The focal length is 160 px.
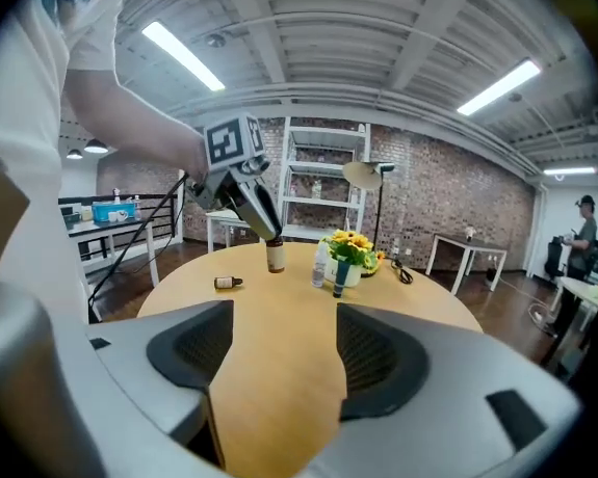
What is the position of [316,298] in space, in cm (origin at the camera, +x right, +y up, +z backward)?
(5.1, -16.9, -43.1)

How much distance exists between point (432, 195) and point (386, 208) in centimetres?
88.5

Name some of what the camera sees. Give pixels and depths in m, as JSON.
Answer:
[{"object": "brown bottle", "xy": [276, 256], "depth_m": 0.255}]

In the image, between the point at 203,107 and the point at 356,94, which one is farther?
the point at 203,107

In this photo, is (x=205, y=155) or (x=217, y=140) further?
(x=205, y=155)

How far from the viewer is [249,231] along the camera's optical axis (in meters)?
2.64

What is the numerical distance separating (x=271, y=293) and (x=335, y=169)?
1692 millimetres

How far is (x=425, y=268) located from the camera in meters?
2.42

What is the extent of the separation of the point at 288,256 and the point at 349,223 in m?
1.89

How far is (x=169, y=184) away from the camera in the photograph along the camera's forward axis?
8.722 feet

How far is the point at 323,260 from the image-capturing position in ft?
1.55

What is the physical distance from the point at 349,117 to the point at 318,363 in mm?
2870

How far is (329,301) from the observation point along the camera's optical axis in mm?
423

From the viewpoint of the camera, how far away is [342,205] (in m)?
1.76

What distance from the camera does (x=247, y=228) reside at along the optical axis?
2634mm

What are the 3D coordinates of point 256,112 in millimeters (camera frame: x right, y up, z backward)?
(-706, 2163, -2147)

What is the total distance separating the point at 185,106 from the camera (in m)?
1.84

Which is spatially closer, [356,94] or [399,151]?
[356,94]
